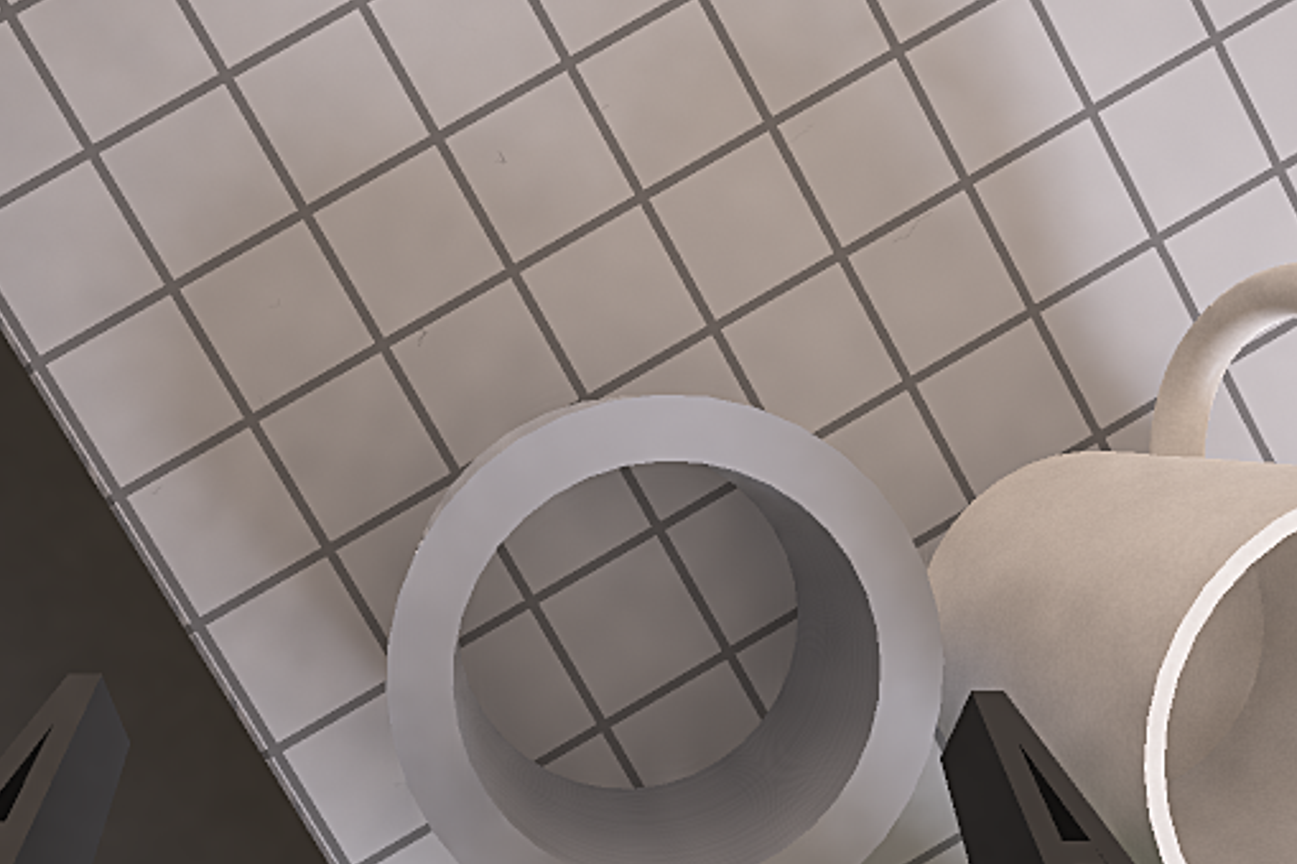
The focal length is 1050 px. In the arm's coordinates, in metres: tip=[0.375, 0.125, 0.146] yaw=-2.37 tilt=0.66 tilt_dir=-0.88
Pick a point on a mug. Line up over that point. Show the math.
Mug: at (1119, 615)
Going straight down, the gripper lands at: (509, 583)
Gap right in the picture ≈ 0.095 m
Gap up in the picture ≈ 0.008 m (measured parallel to the ground, though from here the point appears below the landing spot)
Picture right, in the arm's axes = (cos(yaw), sin(yaw)) = (cos(-2.37), sin(-2.37)) = (-0.717, -0.697)
Picture up, in the arm's axes = (-sin(yaw), cos(yaw)) = (0.697, -0.717)
Move = gap right · picture right + gap up · picture up = 0.095 · (-0.717, -0.697) + 0.008 · (0.697, -0.717) = (-0.063, -0.072) m
New position = tip + move = (0.375, 0.125) + (-0.063, -0.072) = (0.312, 0.053) m
Distance to move = √((-0.063)² + (-0.072)²) = 0.096 m
Lined up before moving (within 0.02 m)? 0.096 ≥ 0.02, so no
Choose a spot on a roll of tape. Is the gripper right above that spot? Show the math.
Roll of tape: at (740, 806)
Going straight down, the gripper lands at: (509, 583)
Gap right in the picture ≈ 0.047 m
Gap up in the picture ≈ -0.040 m
Picture right, in the arm's axes = (cos(yaw), sin(yaw)) = (cos(-2.37), sin(-2.37)) = (-0.717, -0.697)
Picture up, in the arm's axes = (-sin(yaw), cos(yaw)) = (0.697, -0.717)
Move = gap right · picture right + gap up · picture up = 0.047 · (-0.717, -0.697) + (-0.040) · (0.697, -0.717) = (-0.062, -0.004) m
New position = tip + move = (0.375, 0.125) + (-0.062, -0.004) = (0.313, 0.121) m
Distance to move = √((-0.062)² + (-0.004)²) = 0.062 m
Lined up (within 0.02 m)? 0.062 ≥ 0.02, so no
